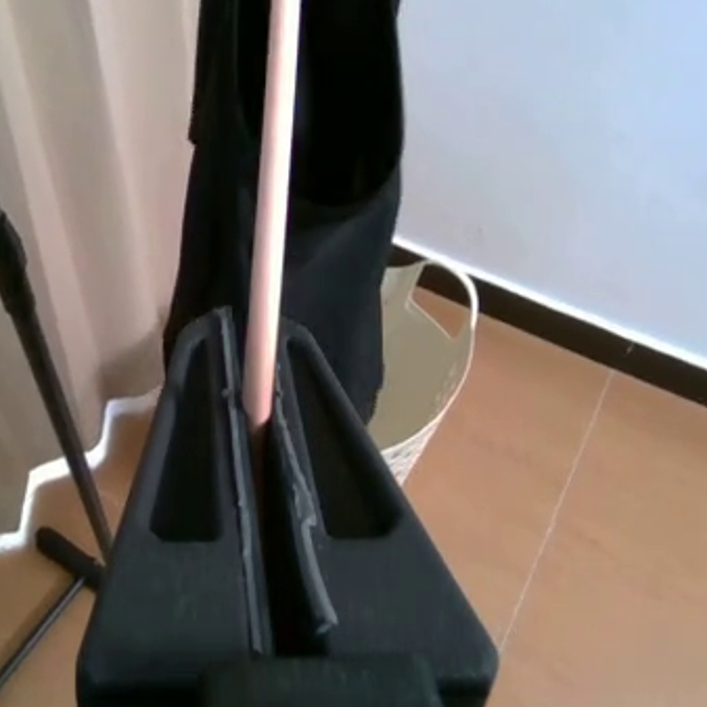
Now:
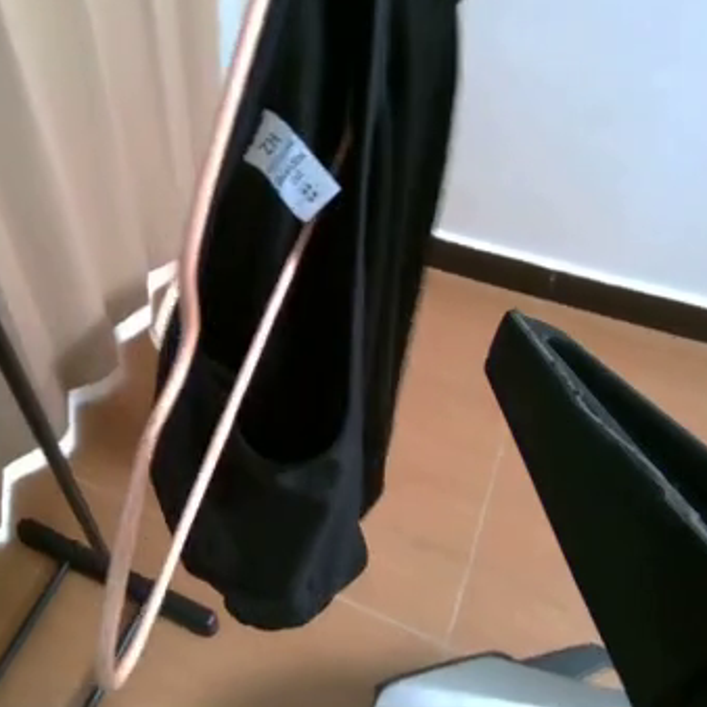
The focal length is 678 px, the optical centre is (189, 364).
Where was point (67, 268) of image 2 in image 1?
[122, 280]
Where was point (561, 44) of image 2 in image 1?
[676, 107]
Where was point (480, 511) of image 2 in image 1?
[520, 589]
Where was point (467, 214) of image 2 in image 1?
[545, 271]
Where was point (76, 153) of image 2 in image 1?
[146, 165]
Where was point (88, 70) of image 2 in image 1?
[170, 81]
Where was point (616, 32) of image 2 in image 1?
out of view
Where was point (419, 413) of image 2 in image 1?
[467, 473]
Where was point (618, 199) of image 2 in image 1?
out of view
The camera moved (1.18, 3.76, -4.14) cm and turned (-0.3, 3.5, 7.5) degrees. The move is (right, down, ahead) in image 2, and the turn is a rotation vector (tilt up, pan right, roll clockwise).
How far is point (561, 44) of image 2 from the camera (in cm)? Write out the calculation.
Match in image 1: (676, 107)
Lens distortion: too large to triangulate
Estimated depth ≈ 112.0 cm
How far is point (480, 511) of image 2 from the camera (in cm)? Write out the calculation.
Match in image 1: (520, 589)
Lens distortion: small
Corrected for the turn = (520, 589) rotated by (0.3, -3.5, -7.5) degrees = (495, 538)
Disparity in y = 538 - 511 = 27 px
Pixels from centre = 538 - 364 = 174 px
Depth = (focal length · move down - pixels from centre · move ahead) / disparity = (678 · 3.76 - 174 · (-4.14)) / 27 = (2549.28 - (-720.36)) / 27 = 3269.64 / 27 = 121.1 cm
